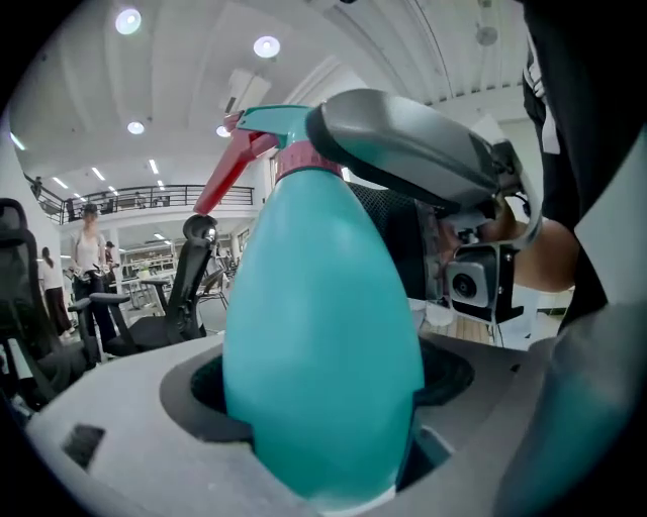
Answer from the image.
How much distance separates the camera from point column 301, row 120? Use a full sentence.
=> Point column 301, row 120 sits 0.085 m from the camera.
How far does point column 257, row 132 lie from the point of view of this shot? Use a full sentence.
=> The image puts point column 257, row 132 at a depth of 0.093 m.
Point column 257, row 132 and point column 301, row 120: distance? Use a full sentence.
=> The 3D distance between point column 257, row 132 and point column 301, row 120 comes to 0.037 m.
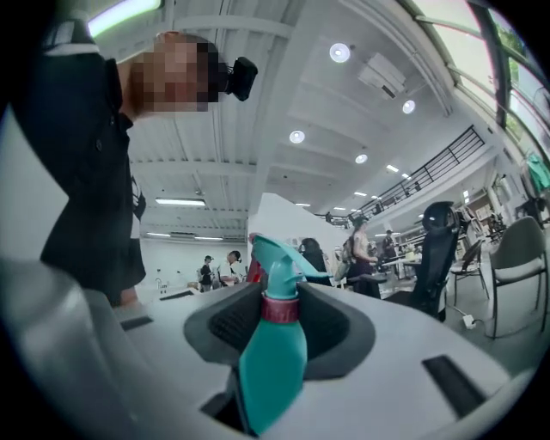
How much distance separates the camera from point column 279, row 235? Use a full sentence.
=> Point column 279, row 235 sits 3.555 m from the camera.
How far does point column 349, row 265 lie from the point of view of this shot? Use a full sentence.
=> The image puts point column 349, row 265 at a depth of 1.579 m.
Point column 206, row 288 and point column 279, row 235: distance? Use a full sentence.
=> The 3D distance between point column 206, row 288 and point column 279, row 235 comes to 2.596 m.
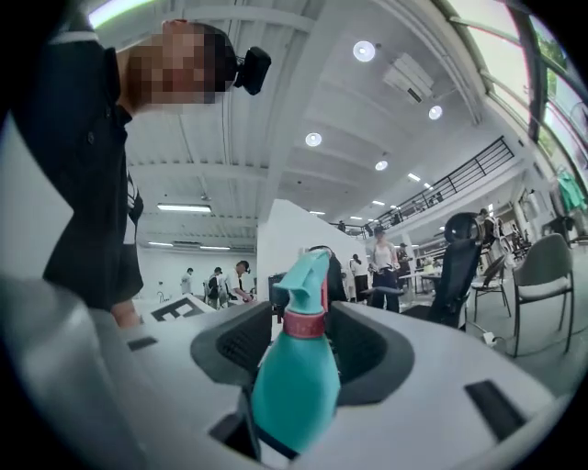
How much distance separates the camera from the pink collar at column 304, row 322? Use a full sentence.
=> The pink collar at column 304, row 322 sits 0.083 m from the camera.
How far does point column 243, row 339 lie from the point of view of this shot? Use a full sentence.
=> The image puts point column 243, row 339 at a depth of 0.059 m.
The pink collar at column 304, row 322 and point column 243, row 339: distance? Use a full sentence.
=> The 3D distance between the pink collar at column 304, row 322 and point column 243, row 339 comes to 0.040 m.
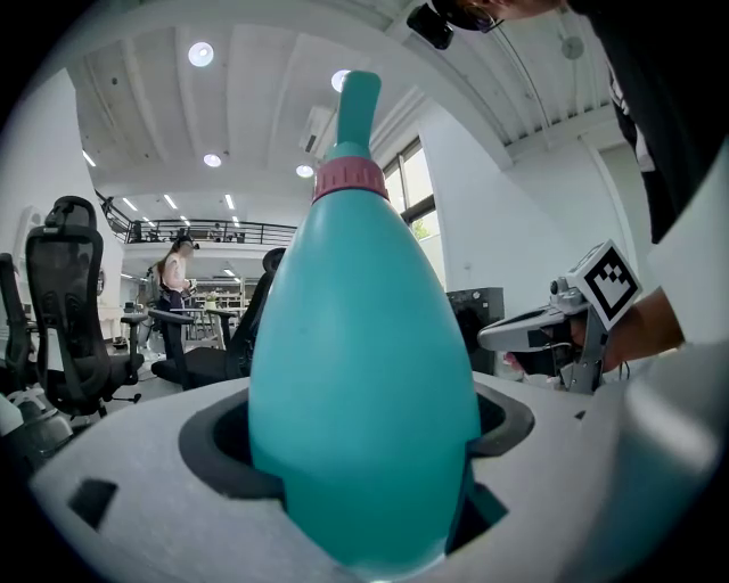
How much distance separates the camera from point column 492, row 354? Use a full sentence.
=> Point column 492, row 354 sits 0.829 m from the camera.
